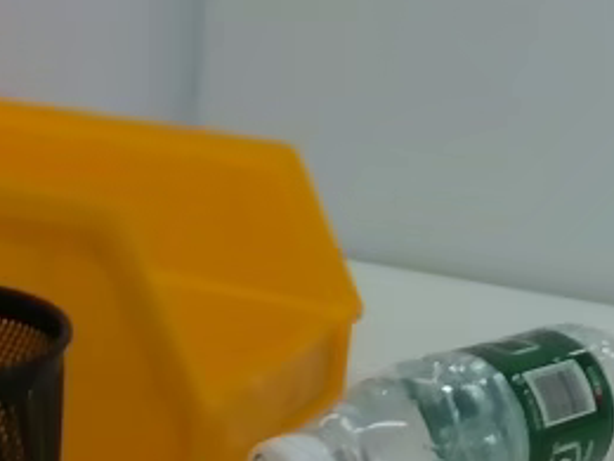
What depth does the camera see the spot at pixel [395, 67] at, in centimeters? 86.4
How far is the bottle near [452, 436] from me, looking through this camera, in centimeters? 48.5
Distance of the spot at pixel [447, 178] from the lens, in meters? 0.867
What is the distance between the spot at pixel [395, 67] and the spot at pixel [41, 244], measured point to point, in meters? 0.448
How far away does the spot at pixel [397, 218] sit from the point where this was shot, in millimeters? 883
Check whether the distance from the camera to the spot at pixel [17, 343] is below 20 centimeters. No
